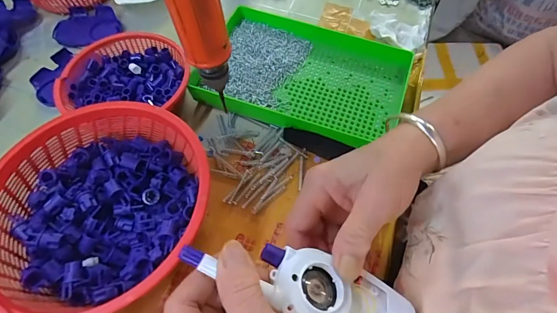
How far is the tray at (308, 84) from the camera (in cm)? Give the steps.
Edges: (229, 60), (402, 106)
Physical size ≈ 22.1 cm
Apparent size = √((402 − 229)² + (106 − 60)²) = 179 px
Focal length ≈ 340 px
Distance = focal length × physical size ÷ apparent size = 340 × 22.1 ÷ 179 = 42.0 cm
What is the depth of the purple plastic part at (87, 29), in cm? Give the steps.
Edges: (53, 38), (115, 13)
Physical size ≈ 9.3 cm
Apparent size = √((115 − 53)² + (38 − 13)²) = 67 px
Distance = focal length × physical size ÷ apparent size = 340 × 9.3 ÷ 67 = 47.2 cm
